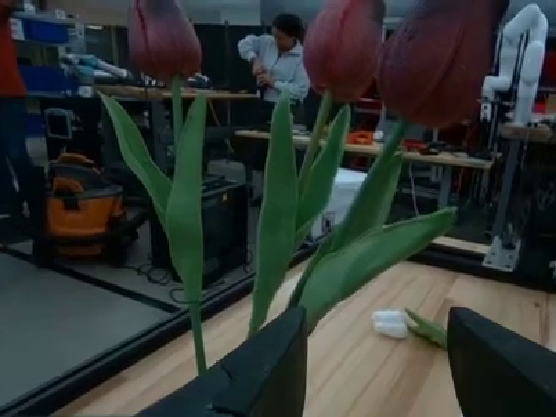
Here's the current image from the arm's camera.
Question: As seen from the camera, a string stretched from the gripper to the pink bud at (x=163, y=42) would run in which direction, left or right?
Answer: left

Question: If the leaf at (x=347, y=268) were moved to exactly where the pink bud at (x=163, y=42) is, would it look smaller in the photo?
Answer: yes

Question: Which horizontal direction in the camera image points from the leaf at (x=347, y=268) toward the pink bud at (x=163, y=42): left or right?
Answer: left

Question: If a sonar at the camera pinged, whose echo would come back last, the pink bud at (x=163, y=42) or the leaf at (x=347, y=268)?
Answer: the pink bud

